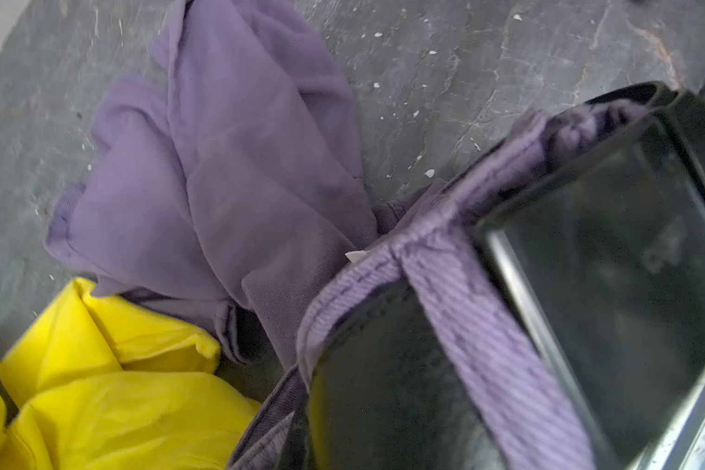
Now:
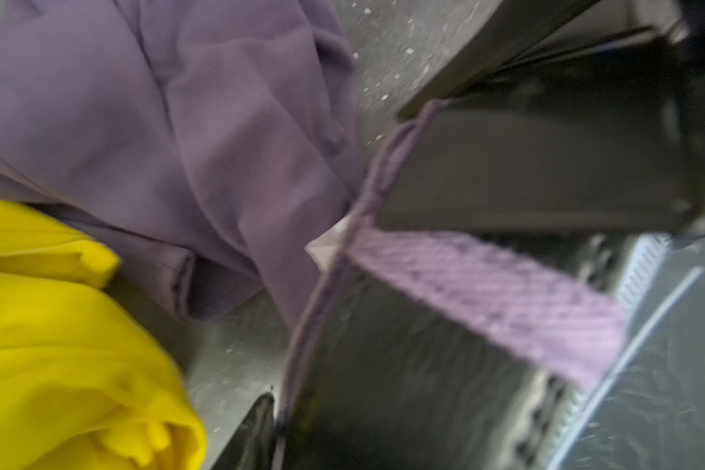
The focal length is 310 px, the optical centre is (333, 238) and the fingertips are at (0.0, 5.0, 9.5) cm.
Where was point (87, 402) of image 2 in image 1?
out of view
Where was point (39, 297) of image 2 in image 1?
[175, 389]
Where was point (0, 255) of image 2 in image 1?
[151, 356]
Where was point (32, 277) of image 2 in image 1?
[170, 373]
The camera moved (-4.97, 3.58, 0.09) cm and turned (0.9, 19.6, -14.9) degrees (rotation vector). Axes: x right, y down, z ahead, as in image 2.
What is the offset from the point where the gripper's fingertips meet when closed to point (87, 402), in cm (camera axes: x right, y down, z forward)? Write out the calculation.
Match in image 1: out of view, so can't triangulate
Depth ~ 14.8 cm
Right of the camera ~ -11.7 cm
Down from the camera ~ 7.4 cm
From the fingertips = (right, down, depth) - fingertips = (-11.7, 7.4, 14.8) - (0.0, 5.0, 9.5) = (-11.7, 2.4, 5.3) cm
Between the fingers? no
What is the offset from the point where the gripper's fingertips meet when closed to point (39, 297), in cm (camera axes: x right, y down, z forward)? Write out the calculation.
Match in image 1: (175, 389)
Lens distortion: small
Without the rotation = (175, 389) rotated by (-0.9, -19.6, 14.9) degrees = (-49, 368)
Shift in x = -49 - 39 = -88 px
Pixels from centre = -49 - 333 = -382 px
Depth = (focal length * move right - pixels from centre * move ahead) / shift = (310 * (-4.97) - (-382) * 0.09) / (-88) = (-1540.7 - (-34.38)) / (-88) = -1506.32 / (-88) = 17.1 cm
Right of the camera ~ -16.2 cm
Down from the camera ~ 3.1 cm
From the fingertips = (right, down, depth) - fingertips = (-16.2, 3.1, 17.1) - (0.0, 5.0, 9.5) = (-16.2, -1.9, 7.6) cm
Between the fingers? no
